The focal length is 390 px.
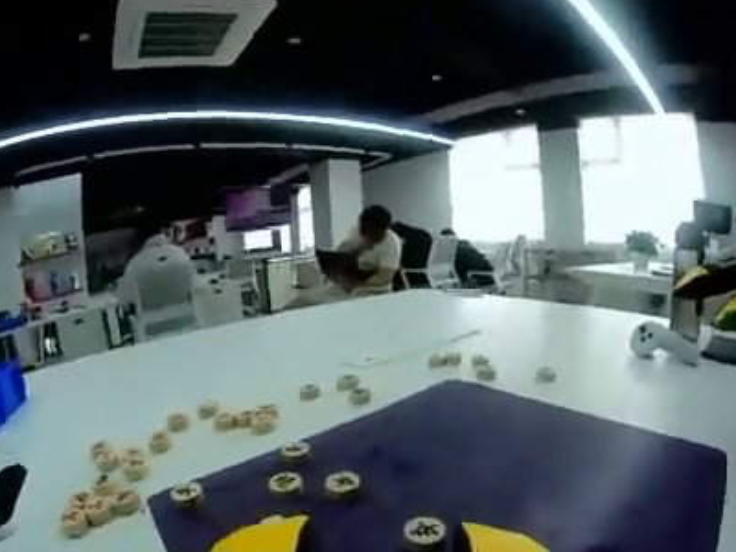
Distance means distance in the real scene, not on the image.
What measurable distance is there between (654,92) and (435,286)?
3183mm

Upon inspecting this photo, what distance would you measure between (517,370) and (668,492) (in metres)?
0.31

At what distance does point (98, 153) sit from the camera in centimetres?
397.5

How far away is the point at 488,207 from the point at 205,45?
4413mm

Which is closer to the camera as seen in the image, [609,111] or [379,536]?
[379,536]

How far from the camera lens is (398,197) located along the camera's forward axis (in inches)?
266.06

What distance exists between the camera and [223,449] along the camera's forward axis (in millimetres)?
338

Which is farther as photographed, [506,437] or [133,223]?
[133,223]

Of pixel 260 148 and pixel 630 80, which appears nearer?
pixel 630 80

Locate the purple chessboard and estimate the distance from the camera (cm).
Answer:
[563, 486], 23.8 cm

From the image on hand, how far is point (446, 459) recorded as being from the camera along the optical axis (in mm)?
302

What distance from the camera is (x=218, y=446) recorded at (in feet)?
1.14

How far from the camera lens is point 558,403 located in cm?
38.9

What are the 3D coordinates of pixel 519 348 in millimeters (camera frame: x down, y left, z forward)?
(116, -257, 614)

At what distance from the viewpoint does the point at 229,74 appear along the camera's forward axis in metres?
3.05

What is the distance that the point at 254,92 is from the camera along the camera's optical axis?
11.783ft

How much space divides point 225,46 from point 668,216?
4721mm

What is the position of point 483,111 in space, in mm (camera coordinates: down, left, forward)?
(-2202, -1455, 4603)
